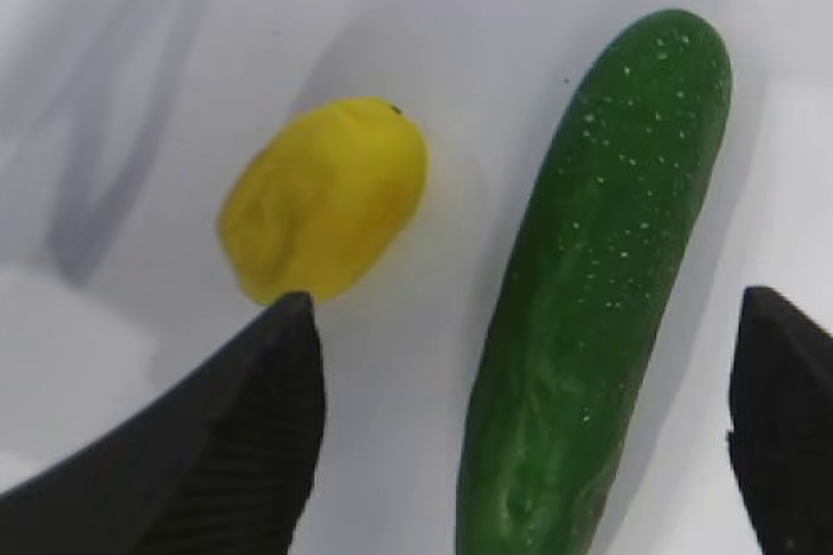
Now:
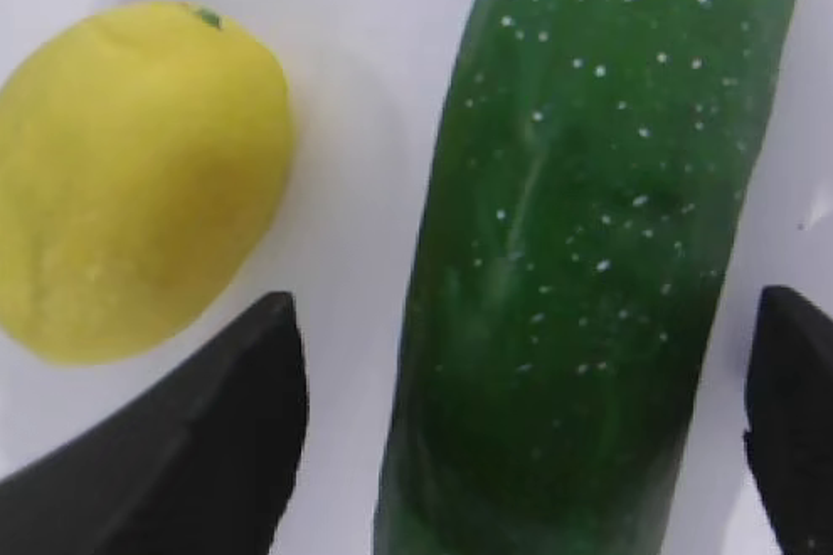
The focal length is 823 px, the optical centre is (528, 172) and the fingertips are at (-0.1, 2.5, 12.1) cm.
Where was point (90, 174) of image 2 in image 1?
[332, 188]
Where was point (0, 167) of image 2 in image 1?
[278, 179]
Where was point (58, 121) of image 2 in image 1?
[318, 157]
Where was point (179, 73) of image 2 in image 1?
[385, 137]
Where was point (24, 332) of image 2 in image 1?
[261, 281]
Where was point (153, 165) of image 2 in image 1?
[366, 188]
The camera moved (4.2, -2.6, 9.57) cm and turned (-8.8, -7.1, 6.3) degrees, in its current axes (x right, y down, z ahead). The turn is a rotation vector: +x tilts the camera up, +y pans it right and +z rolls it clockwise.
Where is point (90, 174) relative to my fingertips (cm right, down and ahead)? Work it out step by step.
Same point in image 1: (332, 188)
Lens distortion: small
With the camera's turn undone = (332, 188) rotated by (8.8, 7.1, -6.3) degrees = (432, 78)
Parallax in x = 432 - 90 = 342 px
Pixels from centre = 432 - 528 = -96 px
Depth = (focal length · move right - pixels from centre · move ahead) / parallax = (823 · 4.2 - (-96) · 9.57) / 342 = (3456.6 - (-918.72)) / 342 = 4375.32 / 342 = 12.8 cm
Right of the camera = (x - centre x) · depth / focal length = (90 - 528) · 12.8 / 823 = -6.8 cm
Down from the camera = (y - centre y) · depth / focal length = (174 - 172) · 12.8 / 823 = 0.0 cm
Offset = (right, down, depth) - fingertips = (-6.8, 0.0, 12.8) - (-0.1, 2.5, 12.1) = (-6.7, -2.5, 0.7) cm
Is that point where the fingertips would close? no
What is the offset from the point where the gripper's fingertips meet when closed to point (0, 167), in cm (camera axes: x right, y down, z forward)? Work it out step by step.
Same point in image 1: (278, 179)
Lens distortion: small
With the camera's turn undone = (278, 179) rotated by (8.8, 7.1, -6.3) degrees = (380, 75)
Parallax in x = 380 - 0 = 380 px
Pixels from centre = 380 - 528 = -148 px
Depth = (focal length · move right - pixels from centre · move ahead) / parallax = (823 · 4.2 - (-148) · 9.57) / 380 = (3456.6 - (-1416.36)) / 380 = 4872.96 / 380 = 12.8 cm
Right of the camera = (x - centre x) · depth / focal length = (0 - 528) · 12.8 / 823 = -8.2 cm
Down from the camera = (y - centre y) · depth / focal length = (167 - 172) · 12.8 / 823 = -0.1 cm
Offset = (right, down, depth) - fingertips = (-8.2, -0.1, 12.8) - (-0.1, 2.5, 12.1) = (-8.1, -2.6, 0.7) cm
Is that point where the fingertips would close? no
